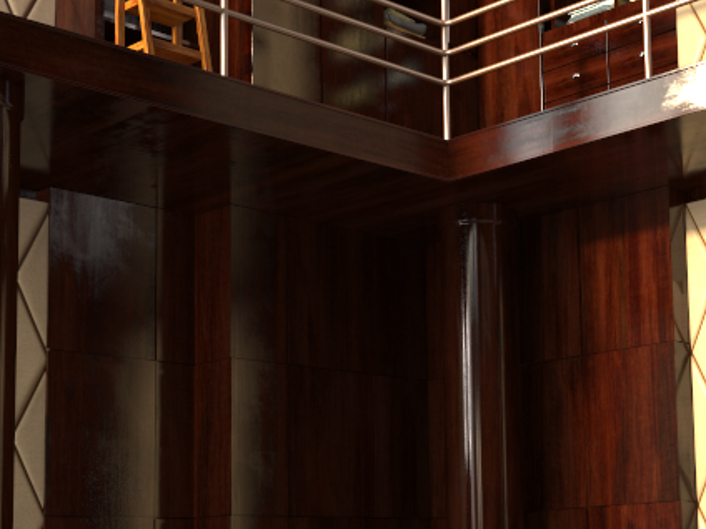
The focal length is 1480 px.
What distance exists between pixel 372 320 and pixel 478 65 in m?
1.30

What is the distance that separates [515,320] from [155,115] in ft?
5.80

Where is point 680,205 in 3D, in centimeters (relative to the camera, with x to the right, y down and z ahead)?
(127, -23, 567)

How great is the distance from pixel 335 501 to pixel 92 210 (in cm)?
149

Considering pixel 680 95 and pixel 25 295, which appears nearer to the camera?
pixel 680 95

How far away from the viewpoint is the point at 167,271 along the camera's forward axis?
5979mm

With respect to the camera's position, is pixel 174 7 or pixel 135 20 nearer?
pixel 174 7

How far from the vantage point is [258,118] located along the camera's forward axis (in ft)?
16.6

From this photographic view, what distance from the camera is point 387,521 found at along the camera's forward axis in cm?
619

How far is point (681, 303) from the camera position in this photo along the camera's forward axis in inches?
219

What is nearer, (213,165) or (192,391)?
(213,165)

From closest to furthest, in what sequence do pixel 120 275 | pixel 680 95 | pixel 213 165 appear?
pixel 680 95, pixel 213 165, pixel 120 275

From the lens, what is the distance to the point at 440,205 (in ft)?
19.5

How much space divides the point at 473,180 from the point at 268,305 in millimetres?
999

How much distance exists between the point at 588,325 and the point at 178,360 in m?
1.62

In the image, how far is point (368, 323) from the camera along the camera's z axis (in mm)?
6311

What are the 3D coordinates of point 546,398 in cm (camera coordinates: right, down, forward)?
(79, 54, 595)

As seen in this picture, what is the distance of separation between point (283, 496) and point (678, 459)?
1.56 metres

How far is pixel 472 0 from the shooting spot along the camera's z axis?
22.2 feet

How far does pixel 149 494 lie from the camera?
18.8ft

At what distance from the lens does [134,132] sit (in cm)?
505

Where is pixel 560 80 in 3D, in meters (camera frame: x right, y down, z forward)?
(0.89, -0.79, 6.35)

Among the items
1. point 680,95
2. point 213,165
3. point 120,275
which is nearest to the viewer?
point 680,95
